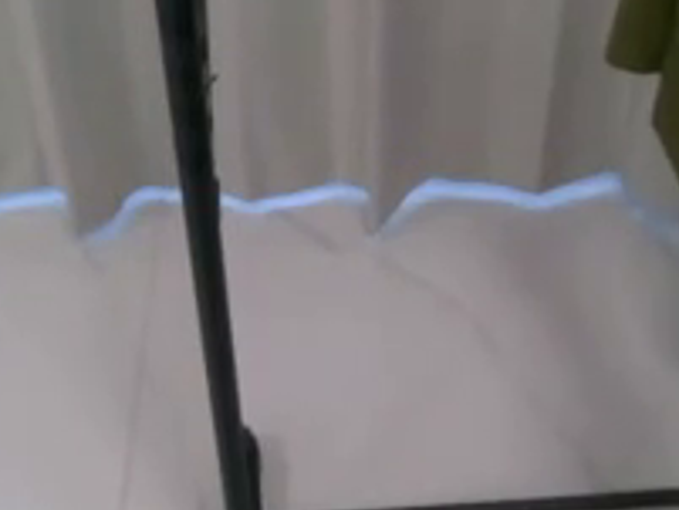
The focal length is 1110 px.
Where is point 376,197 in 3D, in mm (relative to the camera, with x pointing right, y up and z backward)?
(54, 81, -1592)

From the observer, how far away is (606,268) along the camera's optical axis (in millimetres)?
1558

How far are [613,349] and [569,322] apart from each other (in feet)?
0.236

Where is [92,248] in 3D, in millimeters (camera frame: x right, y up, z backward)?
(-358, 8, -1587)

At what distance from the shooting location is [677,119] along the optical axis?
0.978 meters

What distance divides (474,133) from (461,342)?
33.7cm

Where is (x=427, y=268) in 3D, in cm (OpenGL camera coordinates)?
(12.5, -2.1, -155.7)

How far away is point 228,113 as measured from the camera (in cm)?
155.0

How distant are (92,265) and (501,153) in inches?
24.32

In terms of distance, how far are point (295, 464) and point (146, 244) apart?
1.539 ft

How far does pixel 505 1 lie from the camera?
57.24 inches

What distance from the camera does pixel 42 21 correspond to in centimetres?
137.3

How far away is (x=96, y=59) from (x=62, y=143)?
12.4 cm

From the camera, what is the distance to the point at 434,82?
1.541 m

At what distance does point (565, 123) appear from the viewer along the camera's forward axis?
159.0 cm

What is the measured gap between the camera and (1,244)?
157.9 centimetres

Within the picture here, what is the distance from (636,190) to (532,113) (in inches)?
8.61

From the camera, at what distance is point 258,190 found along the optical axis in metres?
1.643
